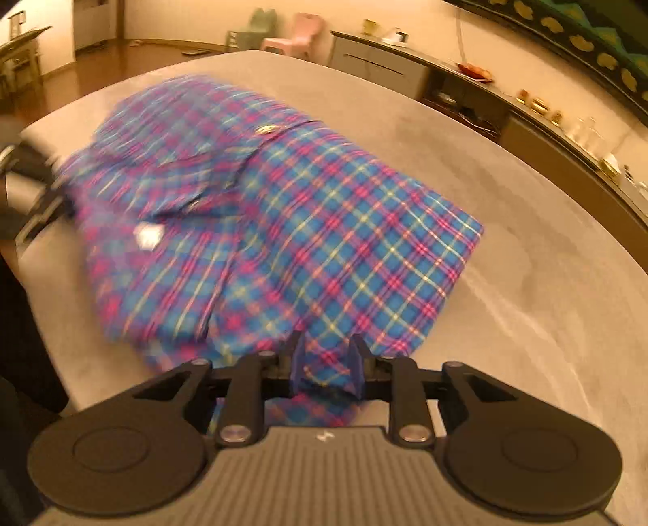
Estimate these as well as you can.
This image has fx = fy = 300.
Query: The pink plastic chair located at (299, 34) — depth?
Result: 6 ft.
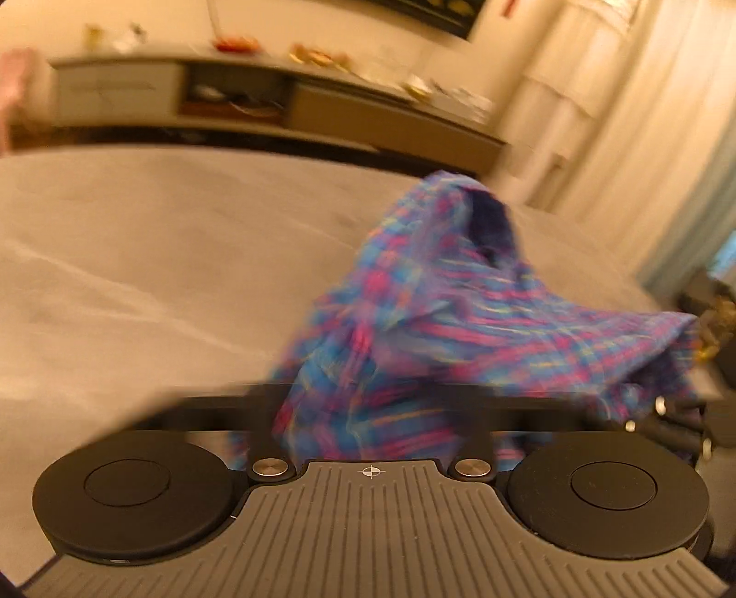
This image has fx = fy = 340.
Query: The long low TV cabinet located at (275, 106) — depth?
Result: 5 ft.
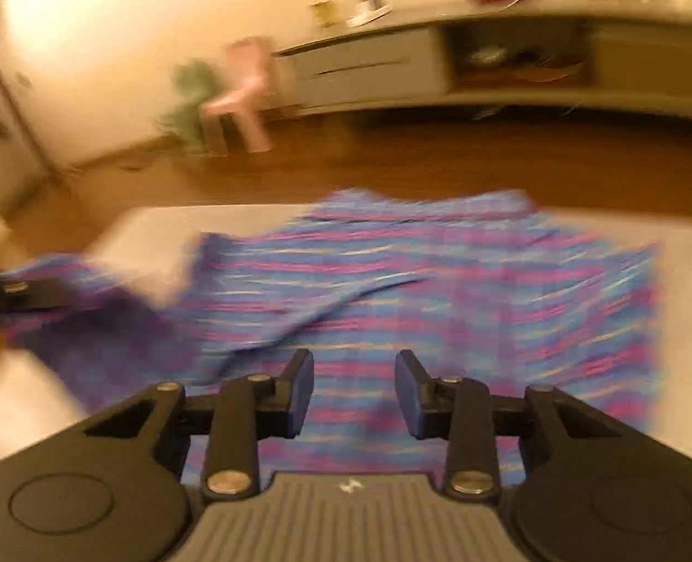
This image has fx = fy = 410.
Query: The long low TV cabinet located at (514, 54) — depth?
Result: 4 ft.
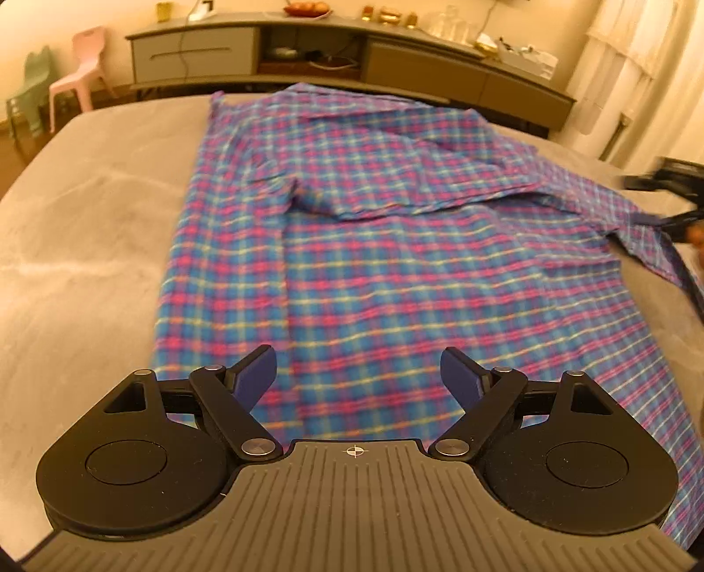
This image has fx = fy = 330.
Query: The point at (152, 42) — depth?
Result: 3 ft.
